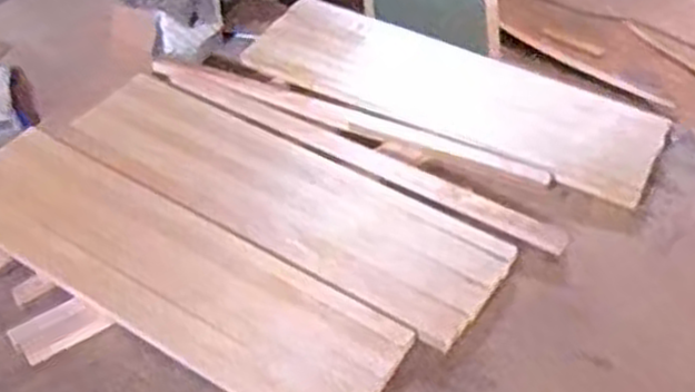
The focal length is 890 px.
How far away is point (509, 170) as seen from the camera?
1154mm

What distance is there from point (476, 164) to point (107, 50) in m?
0.540

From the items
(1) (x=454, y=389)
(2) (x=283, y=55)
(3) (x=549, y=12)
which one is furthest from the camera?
(3) (x=549, y=12)

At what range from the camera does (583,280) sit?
1.038 m

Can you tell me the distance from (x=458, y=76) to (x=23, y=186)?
2.022 ft

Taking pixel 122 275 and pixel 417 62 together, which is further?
pixel 417 62

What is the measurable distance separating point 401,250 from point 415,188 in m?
0.104

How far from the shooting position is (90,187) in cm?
108.9

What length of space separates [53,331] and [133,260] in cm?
11.8

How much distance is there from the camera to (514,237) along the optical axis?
1072 millimetres

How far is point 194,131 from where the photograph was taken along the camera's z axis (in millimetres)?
1150

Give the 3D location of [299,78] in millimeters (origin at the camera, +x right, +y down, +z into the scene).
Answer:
(-68, -167, 1263)

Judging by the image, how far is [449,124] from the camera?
1.210 meters

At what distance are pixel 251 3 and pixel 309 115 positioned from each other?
442 mm

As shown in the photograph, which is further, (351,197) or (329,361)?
(351,197)

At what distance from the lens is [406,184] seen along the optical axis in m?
1.120

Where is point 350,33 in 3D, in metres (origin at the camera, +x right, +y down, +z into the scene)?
(0.005, -0.245, 1.344)

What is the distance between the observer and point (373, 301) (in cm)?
99.6

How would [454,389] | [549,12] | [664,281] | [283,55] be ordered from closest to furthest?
[454,389] < [664,281] < [283,55] < [549,12]

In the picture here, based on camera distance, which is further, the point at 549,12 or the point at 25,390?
the point at 549,12

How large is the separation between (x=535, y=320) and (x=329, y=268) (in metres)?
0.236

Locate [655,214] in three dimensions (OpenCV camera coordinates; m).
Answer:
(0.379, 0.022, 1.106)

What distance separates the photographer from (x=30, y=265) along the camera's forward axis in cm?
101.9
